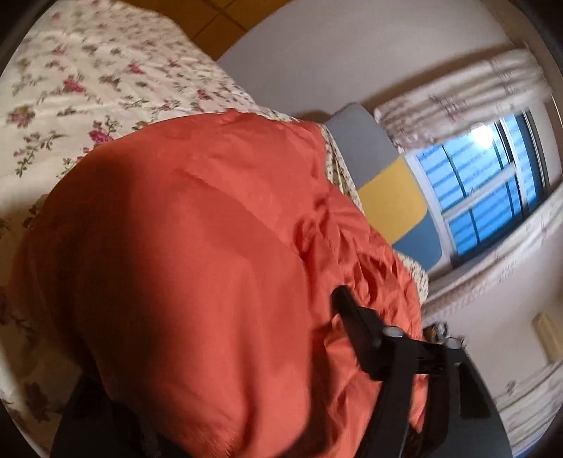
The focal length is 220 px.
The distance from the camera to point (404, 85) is 95 cm.
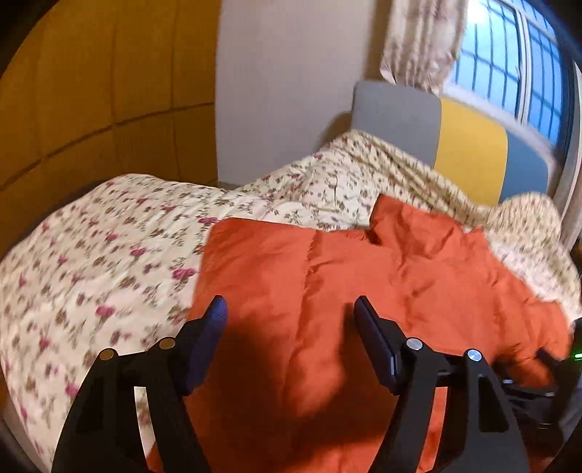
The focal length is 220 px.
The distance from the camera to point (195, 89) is 103 cm.
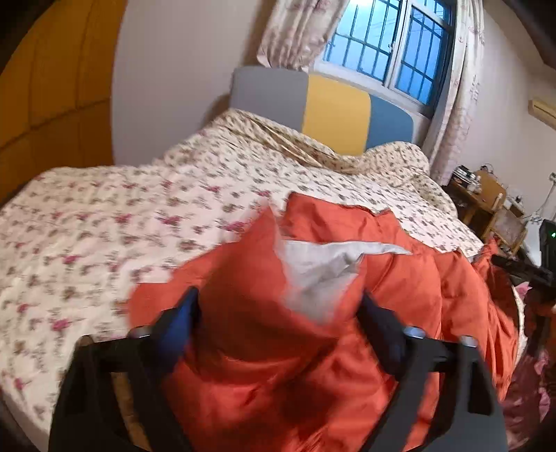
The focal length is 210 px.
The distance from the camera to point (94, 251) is 22 cm.
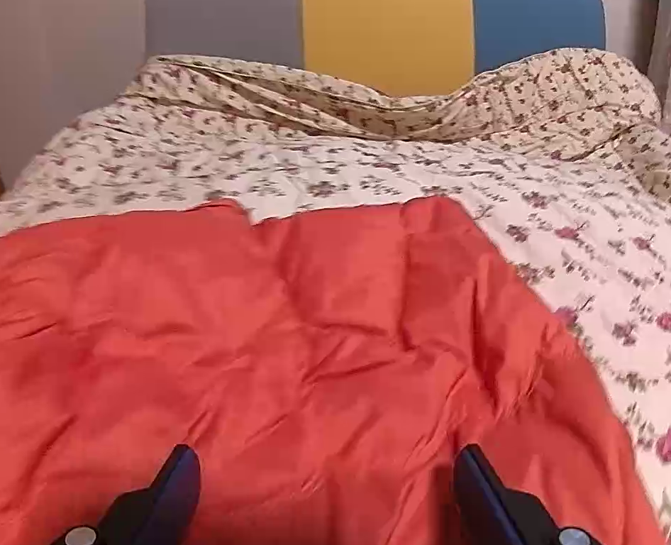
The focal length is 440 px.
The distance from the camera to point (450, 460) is 12 cm.
